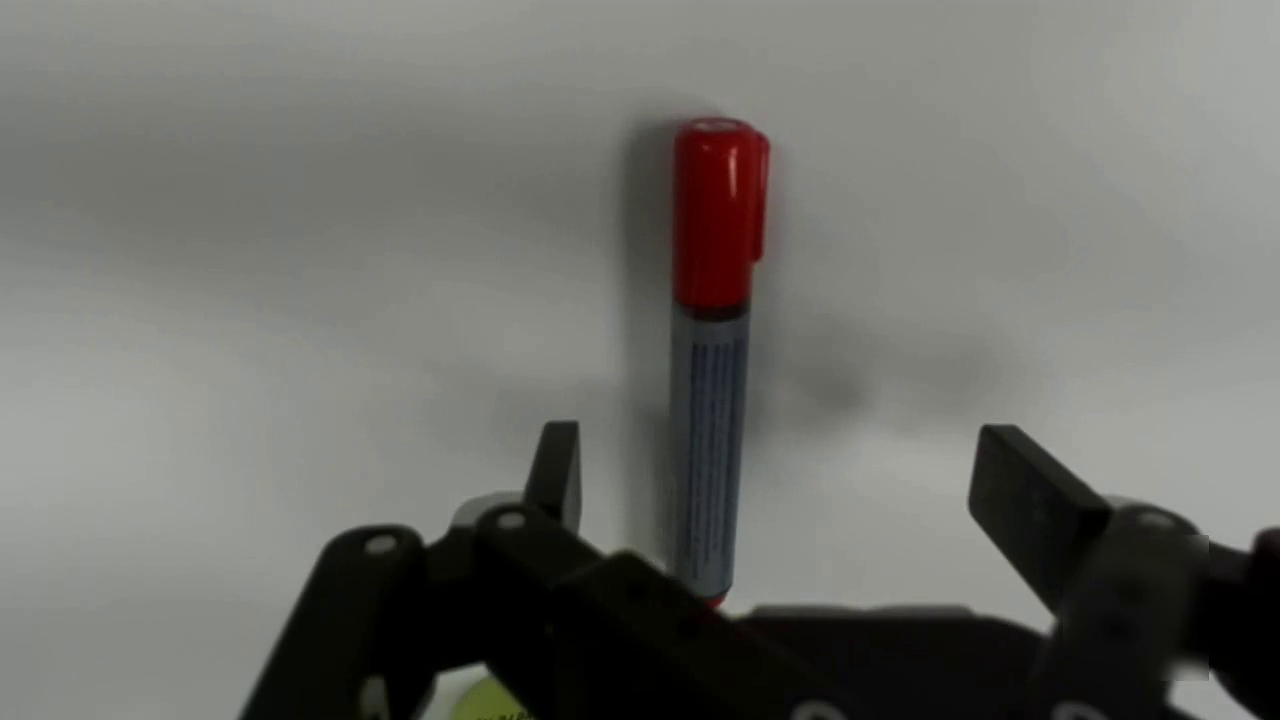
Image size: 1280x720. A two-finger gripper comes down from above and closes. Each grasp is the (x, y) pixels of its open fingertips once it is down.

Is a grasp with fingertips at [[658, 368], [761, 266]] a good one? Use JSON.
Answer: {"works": false, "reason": "too_narrow"}

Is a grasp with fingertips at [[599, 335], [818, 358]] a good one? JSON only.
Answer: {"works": true}

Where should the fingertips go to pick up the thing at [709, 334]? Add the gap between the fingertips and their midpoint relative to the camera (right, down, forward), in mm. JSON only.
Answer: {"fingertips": [[623, 376], [788, 380]], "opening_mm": 41, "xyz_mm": [15, 4, 182]}

